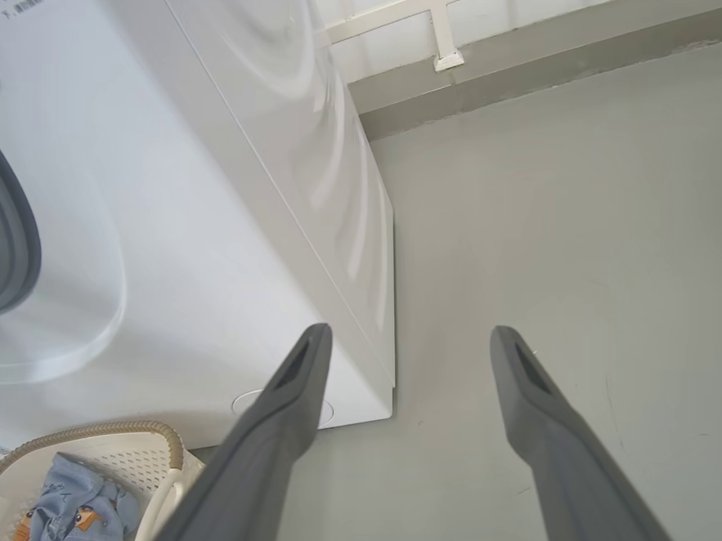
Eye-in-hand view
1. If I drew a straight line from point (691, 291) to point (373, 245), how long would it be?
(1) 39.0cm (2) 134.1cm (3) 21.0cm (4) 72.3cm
1
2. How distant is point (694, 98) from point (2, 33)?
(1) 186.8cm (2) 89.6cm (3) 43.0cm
2
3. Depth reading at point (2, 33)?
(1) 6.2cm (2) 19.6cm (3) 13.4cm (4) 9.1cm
2
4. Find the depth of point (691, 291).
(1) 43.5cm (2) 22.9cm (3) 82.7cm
1
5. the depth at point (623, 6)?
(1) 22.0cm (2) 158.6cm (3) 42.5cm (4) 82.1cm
4
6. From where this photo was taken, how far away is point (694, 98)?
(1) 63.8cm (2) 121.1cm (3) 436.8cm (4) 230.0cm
1
